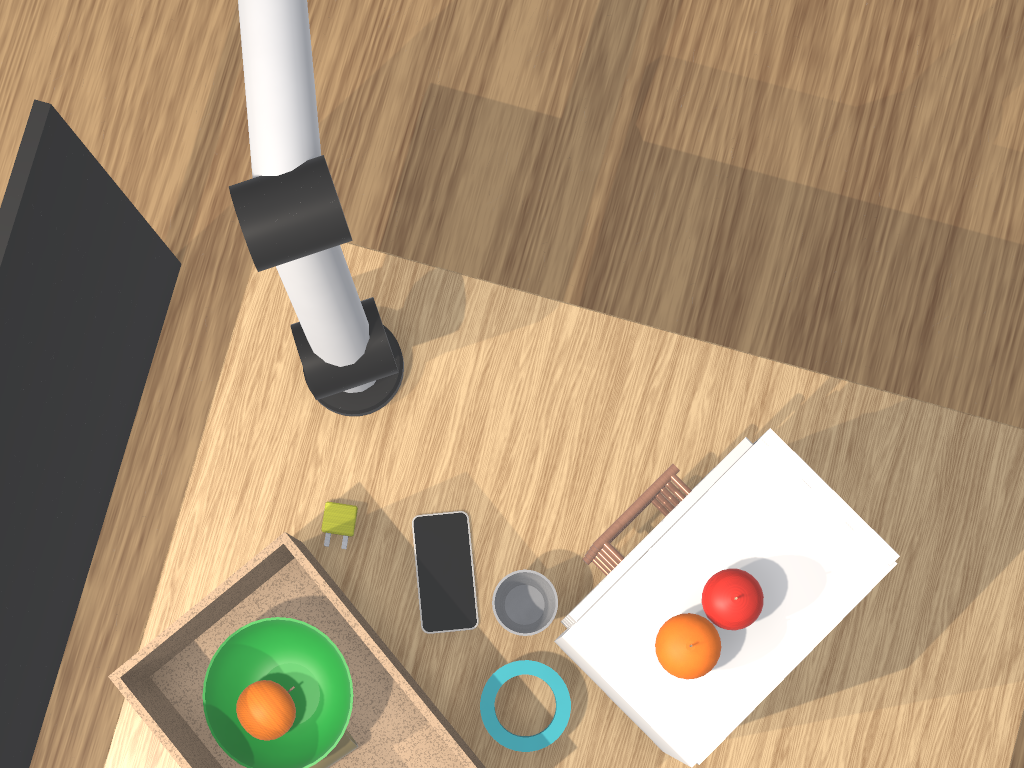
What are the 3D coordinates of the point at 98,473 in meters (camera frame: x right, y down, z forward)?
(-0.621, 0.135, 3.391)

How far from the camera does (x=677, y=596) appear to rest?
93.45 inches

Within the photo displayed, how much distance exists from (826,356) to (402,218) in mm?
707

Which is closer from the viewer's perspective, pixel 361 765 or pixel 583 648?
pixel 583 648

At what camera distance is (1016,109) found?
3616 millimetres

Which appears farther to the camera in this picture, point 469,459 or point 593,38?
point 593,38

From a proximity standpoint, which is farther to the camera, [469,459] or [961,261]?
[961,261]

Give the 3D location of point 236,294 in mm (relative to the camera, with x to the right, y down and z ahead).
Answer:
(-437, -142, 3578)

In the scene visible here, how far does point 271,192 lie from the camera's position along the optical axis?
230.8 centimetres

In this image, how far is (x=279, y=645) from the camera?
2.745 metres

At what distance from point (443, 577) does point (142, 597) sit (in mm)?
868

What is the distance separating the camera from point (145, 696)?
265.0 centimetres

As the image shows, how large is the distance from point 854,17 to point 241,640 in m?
1.551

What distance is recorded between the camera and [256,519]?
282.6 cm

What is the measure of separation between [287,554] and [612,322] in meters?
0.506

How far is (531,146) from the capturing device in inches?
142.06

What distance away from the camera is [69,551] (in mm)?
3339
